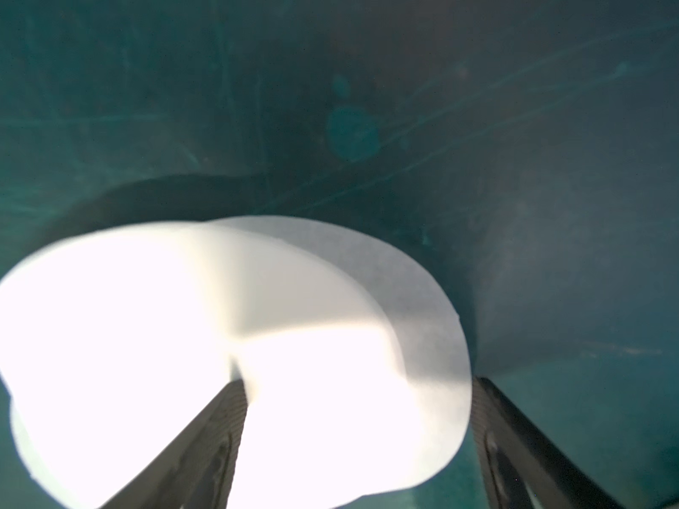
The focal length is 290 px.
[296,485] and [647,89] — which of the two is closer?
[647,89]

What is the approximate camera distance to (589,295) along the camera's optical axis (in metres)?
0.083

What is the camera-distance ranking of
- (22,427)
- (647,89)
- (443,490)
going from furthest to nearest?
(443,490)
(22,427)
(647,89)

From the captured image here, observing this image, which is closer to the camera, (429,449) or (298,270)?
(298,270)

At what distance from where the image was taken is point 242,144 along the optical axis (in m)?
0.064

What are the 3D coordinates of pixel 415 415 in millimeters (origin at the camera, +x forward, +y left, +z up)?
(93, -25, -49)

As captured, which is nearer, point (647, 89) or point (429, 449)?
point (647, 89)

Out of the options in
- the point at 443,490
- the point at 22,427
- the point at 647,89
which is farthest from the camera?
the point at 443,490

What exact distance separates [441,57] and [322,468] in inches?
4.82

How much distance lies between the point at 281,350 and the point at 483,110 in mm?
77

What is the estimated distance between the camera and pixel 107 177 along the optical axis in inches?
2.64

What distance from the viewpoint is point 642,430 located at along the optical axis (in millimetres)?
108

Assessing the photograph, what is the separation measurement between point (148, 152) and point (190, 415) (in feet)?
0.248

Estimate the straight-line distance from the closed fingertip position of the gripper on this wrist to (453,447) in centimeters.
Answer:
3.4

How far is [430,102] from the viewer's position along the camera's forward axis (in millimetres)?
61

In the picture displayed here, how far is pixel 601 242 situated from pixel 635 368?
0.053 meters

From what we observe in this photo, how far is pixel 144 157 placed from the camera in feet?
0.214

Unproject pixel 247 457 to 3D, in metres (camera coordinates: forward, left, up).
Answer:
(0.103, 0.032, -0.066)

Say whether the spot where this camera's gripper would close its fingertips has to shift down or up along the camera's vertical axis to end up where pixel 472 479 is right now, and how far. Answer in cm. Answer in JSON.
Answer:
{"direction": "down", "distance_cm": 3.7}

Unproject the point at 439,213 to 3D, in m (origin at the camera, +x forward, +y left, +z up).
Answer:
(0.072, -0.026, 0.010)

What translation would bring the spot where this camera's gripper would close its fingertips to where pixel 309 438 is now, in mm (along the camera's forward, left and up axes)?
(3, 19, -10)

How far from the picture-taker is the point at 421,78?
0.060m

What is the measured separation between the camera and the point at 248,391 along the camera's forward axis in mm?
90

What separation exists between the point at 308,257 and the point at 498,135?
0.173ft

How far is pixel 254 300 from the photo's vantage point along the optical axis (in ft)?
0.254

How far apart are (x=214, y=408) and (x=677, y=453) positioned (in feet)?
0.590

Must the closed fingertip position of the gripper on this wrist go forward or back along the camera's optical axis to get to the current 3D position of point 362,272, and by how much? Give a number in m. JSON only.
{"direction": "back", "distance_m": 0.021}
